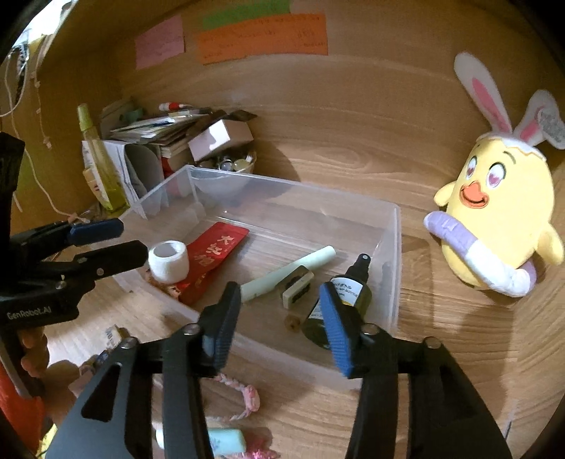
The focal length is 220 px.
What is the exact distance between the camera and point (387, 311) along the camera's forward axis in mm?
115

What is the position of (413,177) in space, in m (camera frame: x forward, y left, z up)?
(0.269, -0.199, 0.084)

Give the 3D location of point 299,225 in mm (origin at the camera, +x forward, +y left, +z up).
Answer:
(248, -24, 10)

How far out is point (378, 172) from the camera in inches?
11.41

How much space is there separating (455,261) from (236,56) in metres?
0.394

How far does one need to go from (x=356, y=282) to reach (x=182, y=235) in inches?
8.77

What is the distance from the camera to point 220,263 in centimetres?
22.9

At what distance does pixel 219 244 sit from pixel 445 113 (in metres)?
0.337

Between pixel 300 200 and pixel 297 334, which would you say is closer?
pixel 297 334

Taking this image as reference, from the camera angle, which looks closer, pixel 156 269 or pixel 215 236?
pixel 156 269

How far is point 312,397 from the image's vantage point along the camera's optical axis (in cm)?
13.3

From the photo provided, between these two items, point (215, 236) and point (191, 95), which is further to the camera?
point (191, 95)

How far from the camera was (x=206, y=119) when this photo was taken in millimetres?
263

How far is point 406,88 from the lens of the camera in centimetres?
19.4

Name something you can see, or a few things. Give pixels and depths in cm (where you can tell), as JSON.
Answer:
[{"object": "clear plastic bin", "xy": [396, 247]}, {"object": "small sharpener-like block", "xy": [297, 286], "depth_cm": 18.1}, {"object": "yellow bunny-eared plush", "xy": [494, 219]}, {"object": "pink braided band", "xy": [240, 392]}, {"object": "dark spray bottle", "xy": [348, 282], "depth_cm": 16.2}, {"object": "white tape roll", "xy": [168, 260], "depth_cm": 17.2}]

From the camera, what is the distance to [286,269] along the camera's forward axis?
20.6 centimetres

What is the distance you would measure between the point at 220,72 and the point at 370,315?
378mm

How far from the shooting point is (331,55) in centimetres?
20.5
